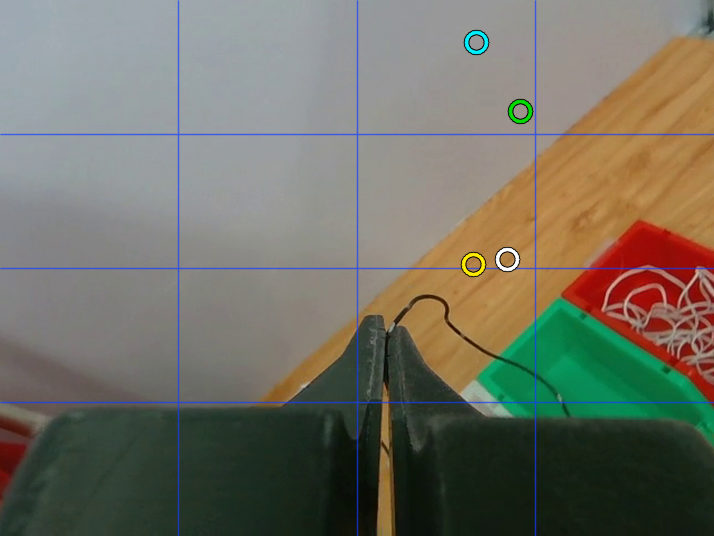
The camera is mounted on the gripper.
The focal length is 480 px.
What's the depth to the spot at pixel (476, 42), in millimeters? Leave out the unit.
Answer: 599
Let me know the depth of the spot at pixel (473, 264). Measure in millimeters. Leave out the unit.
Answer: 670
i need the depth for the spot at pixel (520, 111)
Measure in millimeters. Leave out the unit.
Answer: 677
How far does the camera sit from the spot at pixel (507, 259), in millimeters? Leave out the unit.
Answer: 642
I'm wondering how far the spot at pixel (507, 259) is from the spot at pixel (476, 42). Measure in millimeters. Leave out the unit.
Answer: 281
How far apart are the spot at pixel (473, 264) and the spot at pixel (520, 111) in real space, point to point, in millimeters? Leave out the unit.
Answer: 230
